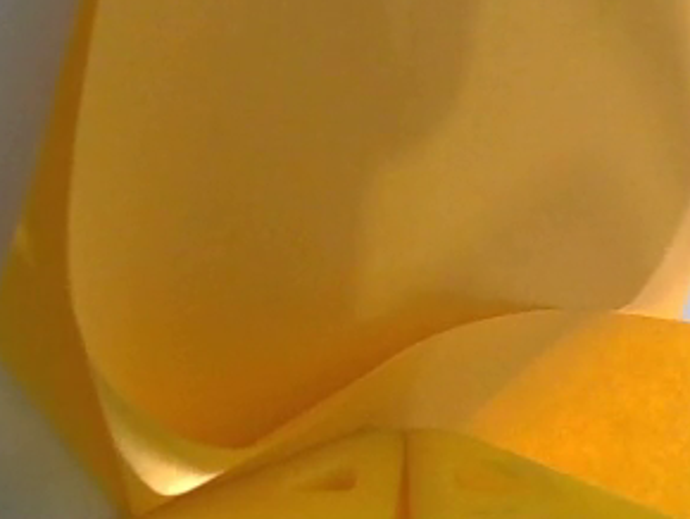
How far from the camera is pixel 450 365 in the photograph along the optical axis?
0.093m

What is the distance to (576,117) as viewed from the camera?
91 millimetres

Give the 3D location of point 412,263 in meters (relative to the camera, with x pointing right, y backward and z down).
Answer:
(0.006, -0.082, 0.000)

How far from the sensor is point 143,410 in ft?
0.226

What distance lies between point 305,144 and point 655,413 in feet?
0.215

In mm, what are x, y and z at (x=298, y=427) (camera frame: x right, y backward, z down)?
(-4, -81, 14)

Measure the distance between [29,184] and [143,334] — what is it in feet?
0.049

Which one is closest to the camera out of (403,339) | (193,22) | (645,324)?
(193,22)

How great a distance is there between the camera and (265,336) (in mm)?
74

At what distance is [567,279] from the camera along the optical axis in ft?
0.335

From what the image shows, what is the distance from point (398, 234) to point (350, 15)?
2.1 cm

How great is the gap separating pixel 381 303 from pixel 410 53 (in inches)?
0.88

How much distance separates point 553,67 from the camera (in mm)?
85

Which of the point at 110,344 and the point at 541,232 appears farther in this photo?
the point at 541,232

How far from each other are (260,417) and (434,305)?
0.066ft

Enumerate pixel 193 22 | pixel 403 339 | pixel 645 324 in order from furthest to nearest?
pixel 645 324 → pixel 403 339 → pixel 193 22

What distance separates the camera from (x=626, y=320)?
112 millimetres

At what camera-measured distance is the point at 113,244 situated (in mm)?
61

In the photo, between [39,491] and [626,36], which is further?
[626,36]

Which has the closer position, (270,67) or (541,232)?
(270,67)

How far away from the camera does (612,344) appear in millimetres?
111

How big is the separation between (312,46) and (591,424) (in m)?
0.064

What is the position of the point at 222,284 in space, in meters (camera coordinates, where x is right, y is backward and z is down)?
(-0.009, -0.069, 0.002)
